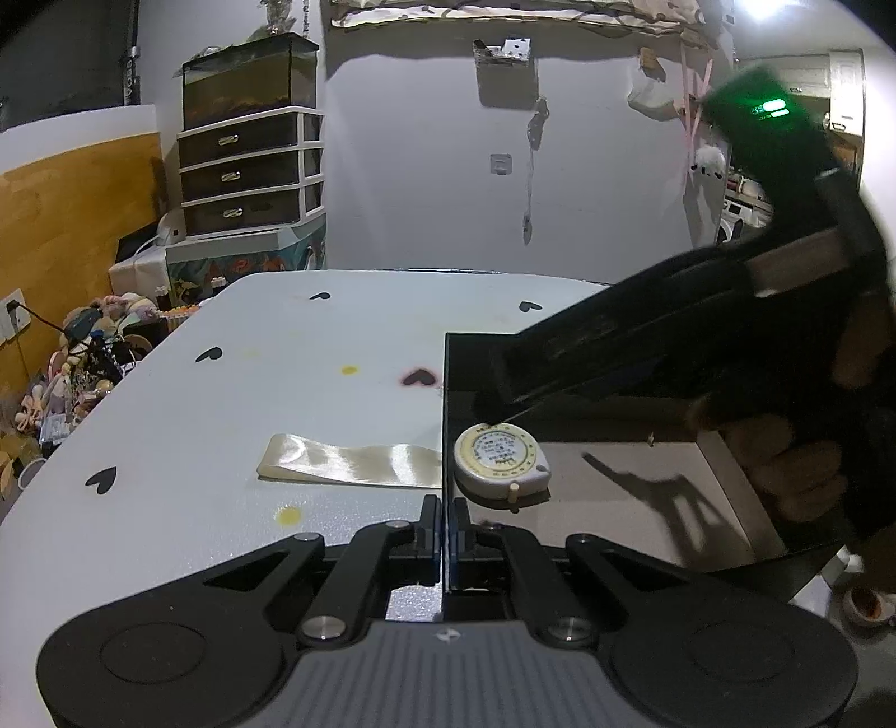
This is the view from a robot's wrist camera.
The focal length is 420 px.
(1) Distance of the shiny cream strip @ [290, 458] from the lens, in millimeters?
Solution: 253 millimeters
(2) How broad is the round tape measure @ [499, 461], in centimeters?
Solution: 5.4 centimeters
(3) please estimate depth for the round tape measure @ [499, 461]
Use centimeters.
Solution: 23.9 centimeters
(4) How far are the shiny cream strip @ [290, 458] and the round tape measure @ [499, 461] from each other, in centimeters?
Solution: 13.0 centimeters
